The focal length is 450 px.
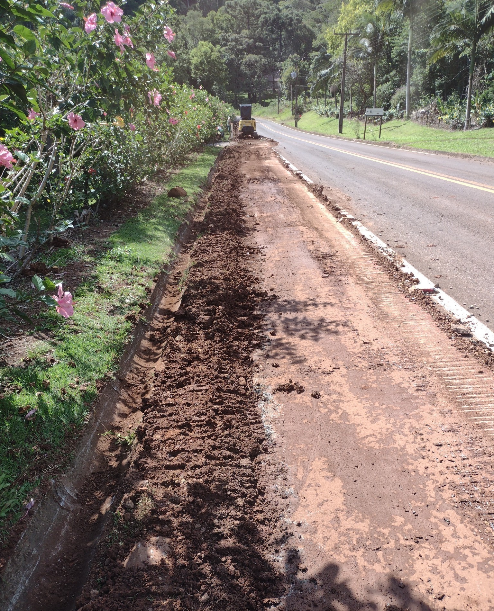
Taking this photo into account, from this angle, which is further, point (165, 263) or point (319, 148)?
point (319, 148)

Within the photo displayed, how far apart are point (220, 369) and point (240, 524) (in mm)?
1672

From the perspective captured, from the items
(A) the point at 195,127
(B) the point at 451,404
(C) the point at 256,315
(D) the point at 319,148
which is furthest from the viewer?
(D) the point at 319,148

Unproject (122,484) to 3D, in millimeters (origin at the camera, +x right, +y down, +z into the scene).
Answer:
(-825, 1188, 3010)

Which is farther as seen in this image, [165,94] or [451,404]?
[165,94]

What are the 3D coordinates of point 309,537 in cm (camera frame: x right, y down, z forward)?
(35, 129, 252)

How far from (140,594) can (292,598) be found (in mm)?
753

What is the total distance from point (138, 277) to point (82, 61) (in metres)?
2.60

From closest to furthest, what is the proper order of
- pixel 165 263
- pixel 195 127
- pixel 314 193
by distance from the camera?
pixel 165 263
pixel 314 193
pixel 195 127

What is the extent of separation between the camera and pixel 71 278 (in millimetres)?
5656

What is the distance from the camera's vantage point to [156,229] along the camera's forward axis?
26.6ft

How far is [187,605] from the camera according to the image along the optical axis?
2.18 m

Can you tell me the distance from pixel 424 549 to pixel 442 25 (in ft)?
103

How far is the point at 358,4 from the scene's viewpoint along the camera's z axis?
6247 cm

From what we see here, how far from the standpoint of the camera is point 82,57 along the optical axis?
406 centimetres

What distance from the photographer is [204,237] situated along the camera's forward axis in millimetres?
8227

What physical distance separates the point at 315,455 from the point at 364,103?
54.5 meters

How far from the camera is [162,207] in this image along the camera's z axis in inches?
377

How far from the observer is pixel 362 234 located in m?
7.62

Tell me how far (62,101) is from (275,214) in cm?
551

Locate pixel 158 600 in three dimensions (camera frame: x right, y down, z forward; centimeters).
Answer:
(-43, 144, 221)

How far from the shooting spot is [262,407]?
3615mm
